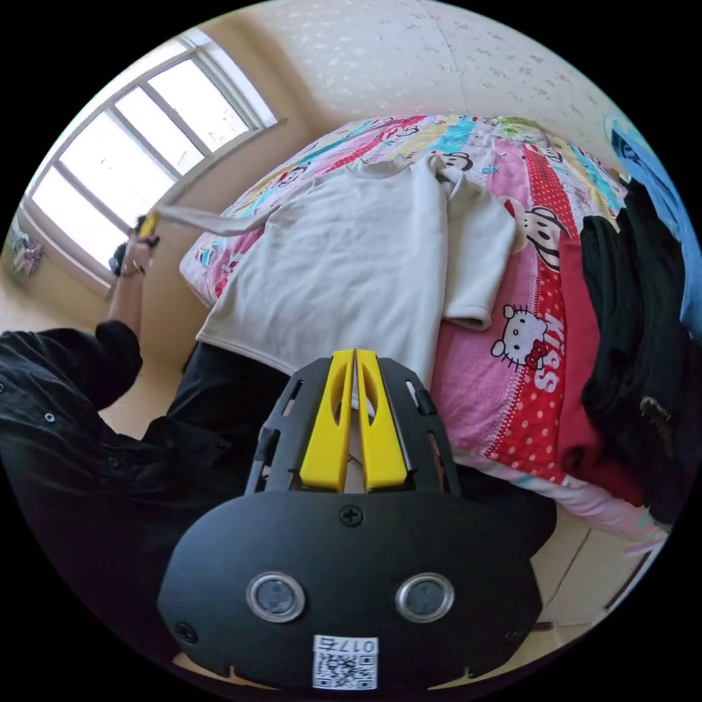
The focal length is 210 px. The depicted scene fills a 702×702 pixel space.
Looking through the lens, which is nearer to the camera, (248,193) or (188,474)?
(188,474)

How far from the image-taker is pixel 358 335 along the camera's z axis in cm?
33.8

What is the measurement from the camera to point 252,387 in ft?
1.685

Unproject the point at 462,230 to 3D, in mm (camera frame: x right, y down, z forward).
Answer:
(242, -273, 353)

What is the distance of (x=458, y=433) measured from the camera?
26.4 centimetres

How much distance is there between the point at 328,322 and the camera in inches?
14.52

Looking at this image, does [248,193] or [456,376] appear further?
[248,193]

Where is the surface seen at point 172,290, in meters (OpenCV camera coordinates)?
(-1.632, -0.618, 1.412)

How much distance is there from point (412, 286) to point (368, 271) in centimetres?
9.3

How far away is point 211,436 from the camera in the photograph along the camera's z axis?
1.357ft

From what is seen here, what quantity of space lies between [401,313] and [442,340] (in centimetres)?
7.7

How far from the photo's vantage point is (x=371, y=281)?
0.355 metres

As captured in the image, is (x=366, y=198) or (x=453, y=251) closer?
(x=453, y=251)

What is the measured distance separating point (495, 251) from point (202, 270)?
1056 mm

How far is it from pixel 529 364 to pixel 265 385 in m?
0.567

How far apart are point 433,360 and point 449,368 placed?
2.8cm

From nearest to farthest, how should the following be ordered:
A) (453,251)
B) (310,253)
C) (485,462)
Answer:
(485,462) → (453,251) → (310,253)

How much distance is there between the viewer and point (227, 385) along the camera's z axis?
48.8 cm

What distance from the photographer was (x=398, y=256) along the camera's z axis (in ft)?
1.146

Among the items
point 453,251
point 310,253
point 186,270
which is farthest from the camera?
point 186,270

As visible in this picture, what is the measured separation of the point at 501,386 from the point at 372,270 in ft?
0.952

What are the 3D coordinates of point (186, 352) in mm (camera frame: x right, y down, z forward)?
(-1798, -64, 1831)

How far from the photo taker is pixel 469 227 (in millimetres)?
346
